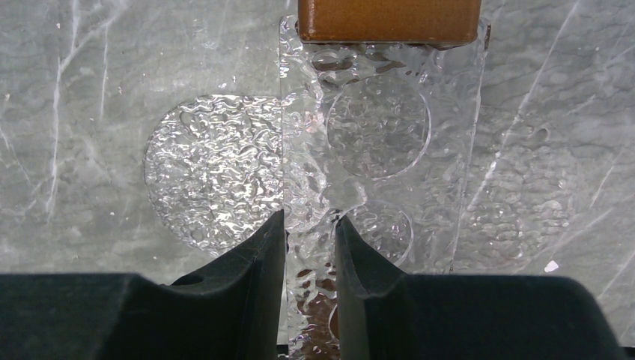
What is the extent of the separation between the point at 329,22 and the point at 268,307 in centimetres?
8.9

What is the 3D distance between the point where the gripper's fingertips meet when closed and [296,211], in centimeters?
1.8

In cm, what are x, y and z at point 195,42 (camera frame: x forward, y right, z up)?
(19.9, -7.9, 8.4)

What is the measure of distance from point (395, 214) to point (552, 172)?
0.486 ft

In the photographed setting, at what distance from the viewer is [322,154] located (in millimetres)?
127

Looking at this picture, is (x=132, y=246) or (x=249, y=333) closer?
(x=249, y=333)

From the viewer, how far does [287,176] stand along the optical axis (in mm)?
129

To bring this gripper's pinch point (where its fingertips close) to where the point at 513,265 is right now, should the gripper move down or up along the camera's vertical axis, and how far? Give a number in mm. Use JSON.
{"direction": "down", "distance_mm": 45}

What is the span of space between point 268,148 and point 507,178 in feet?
0.532

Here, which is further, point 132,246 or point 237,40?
point 132,246

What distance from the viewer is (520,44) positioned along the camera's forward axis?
194 millimetres

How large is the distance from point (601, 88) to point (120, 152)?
315mm

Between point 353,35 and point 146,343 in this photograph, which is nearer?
point 146,343

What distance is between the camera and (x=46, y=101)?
0.213 m

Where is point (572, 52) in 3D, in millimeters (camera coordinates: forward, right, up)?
(194, 150, 76)

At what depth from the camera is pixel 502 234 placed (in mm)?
230

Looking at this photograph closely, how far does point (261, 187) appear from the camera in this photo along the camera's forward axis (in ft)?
0.739

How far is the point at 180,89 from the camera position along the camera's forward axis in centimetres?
20.8

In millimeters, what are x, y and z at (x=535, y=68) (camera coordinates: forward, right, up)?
(197, 130, 67)

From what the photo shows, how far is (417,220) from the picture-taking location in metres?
0.137

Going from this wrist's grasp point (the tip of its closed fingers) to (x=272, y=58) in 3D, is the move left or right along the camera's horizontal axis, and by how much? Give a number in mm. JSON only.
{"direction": "left", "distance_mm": 25}

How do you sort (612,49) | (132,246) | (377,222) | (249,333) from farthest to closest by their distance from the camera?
1. (132,246)
2. (612,49)
3. (377,222)
4. (249,333)

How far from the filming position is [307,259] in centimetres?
14.0

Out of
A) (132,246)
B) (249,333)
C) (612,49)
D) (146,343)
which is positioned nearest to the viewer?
(146,343)

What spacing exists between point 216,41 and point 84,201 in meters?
0.152

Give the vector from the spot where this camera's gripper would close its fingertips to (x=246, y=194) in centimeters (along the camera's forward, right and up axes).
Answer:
(7.8, -4.8, 0.7)
